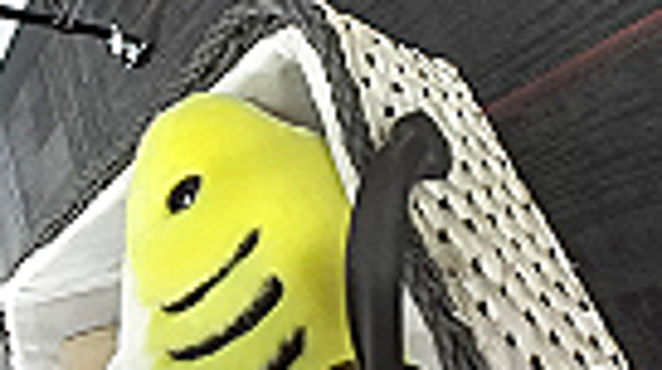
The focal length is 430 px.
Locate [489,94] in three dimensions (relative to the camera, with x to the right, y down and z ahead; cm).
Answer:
(19.6, -11.3, 54.6)

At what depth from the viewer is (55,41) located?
4.312 ft

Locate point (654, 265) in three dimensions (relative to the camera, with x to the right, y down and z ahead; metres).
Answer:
(0.331, 0.082, 0.464)

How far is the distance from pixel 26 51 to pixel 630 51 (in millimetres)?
1666

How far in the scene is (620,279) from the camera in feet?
1.579

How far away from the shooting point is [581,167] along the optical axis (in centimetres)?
49.6

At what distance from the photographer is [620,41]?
0.470 metres

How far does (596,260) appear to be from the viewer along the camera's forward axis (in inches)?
19.40

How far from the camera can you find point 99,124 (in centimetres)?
114.7

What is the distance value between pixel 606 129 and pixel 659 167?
6.2 cm

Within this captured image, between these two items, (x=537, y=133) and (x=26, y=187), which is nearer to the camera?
(x=537, y=133)

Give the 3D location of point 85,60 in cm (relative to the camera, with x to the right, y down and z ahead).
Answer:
(-72.6, -36.7, 119.0)

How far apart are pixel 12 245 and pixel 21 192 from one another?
0.849 feet

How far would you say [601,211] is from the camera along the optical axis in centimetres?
48.8

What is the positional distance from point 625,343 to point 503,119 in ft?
0.902

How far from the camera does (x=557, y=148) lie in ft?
1.670

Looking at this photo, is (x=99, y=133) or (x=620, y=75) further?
(x=99, y=133)

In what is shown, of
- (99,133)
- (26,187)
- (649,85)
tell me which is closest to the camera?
(649,85)

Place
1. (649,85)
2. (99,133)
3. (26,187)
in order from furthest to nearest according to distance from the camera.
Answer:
(26,187), (99,133), (649,85)

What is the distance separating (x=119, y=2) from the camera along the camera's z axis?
3.507 ft

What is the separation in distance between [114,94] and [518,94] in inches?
39.26

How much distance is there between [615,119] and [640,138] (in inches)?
1.17
